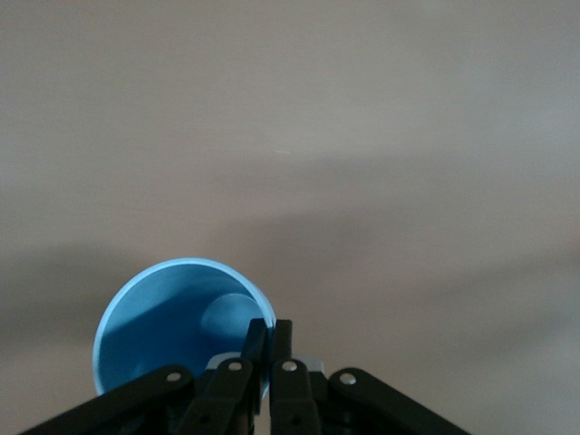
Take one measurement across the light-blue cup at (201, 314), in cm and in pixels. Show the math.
True size ≈ 7.3 cm
Edge pixels: (96, 334), (268, 302)
Size in pixels = √((268 − 96)² + (334 − 302)²) = 175 px
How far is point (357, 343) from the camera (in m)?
0.414
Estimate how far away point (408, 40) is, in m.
0.379
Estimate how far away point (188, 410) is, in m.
0.092
